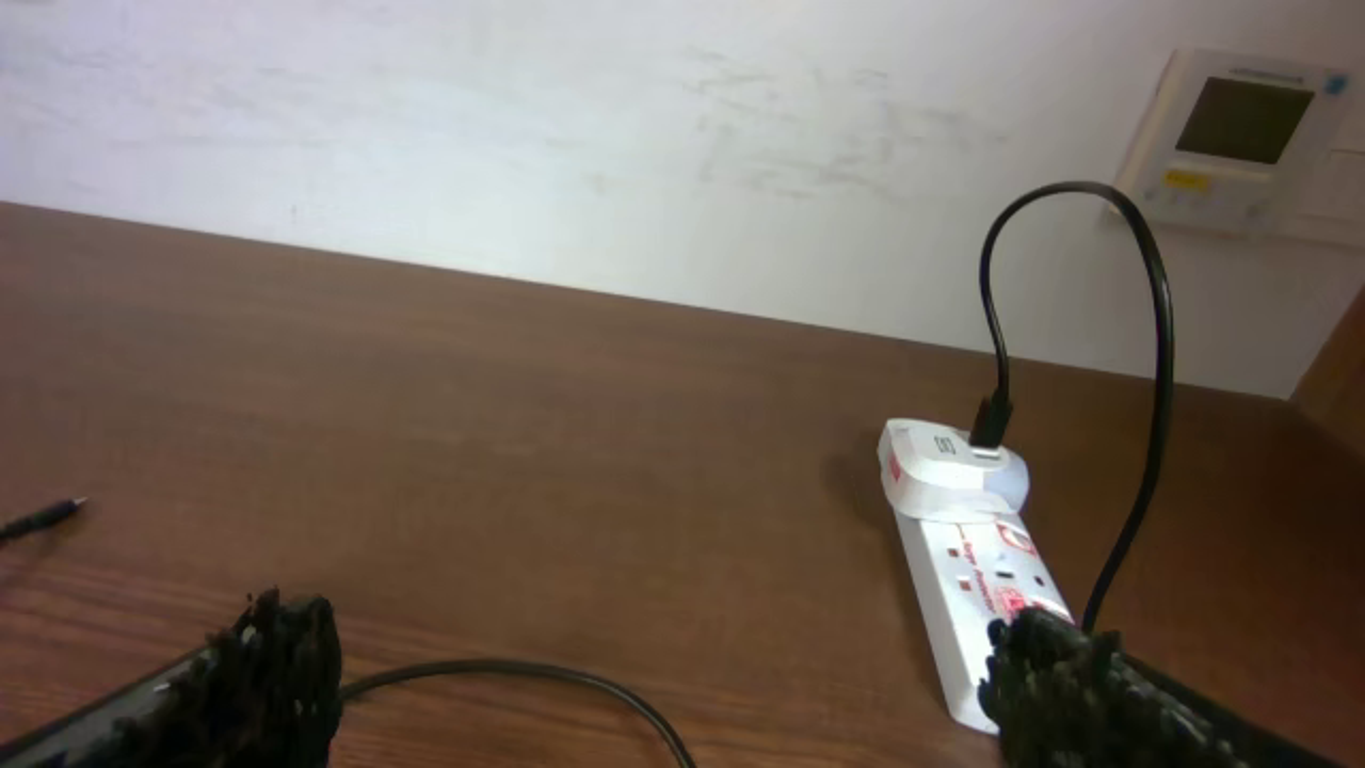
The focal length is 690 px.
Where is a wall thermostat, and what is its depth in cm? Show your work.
Pixel: (1248, 129)
Endpoints: (1141, 127), (1319, 157)
Span in pixels = sqrt((1319 - 1141)**2 + (157 - 127)**2) = 181 px
Real span ~ 13.8 cm
Distance from the camera = focal length * real span / span in pixels = 690 * 13.8 / 181 = 52.6 cm
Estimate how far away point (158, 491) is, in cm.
33.9
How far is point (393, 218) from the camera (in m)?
0.607
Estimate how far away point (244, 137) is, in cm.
58.0
